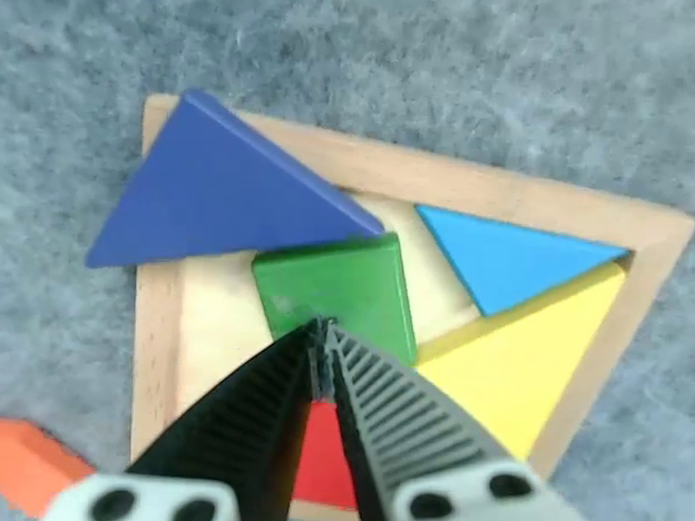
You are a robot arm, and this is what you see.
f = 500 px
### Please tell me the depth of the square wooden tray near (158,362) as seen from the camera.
Roughly 13.3 centimeters.

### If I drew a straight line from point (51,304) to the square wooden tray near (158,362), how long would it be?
Roughly 3.3 centimeters.

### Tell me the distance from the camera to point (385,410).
Roughly 9.5 centimeters.

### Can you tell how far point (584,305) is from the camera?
Roughly 11.9 centimeters.

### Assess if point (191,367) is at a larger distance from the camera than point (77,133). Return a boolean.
True

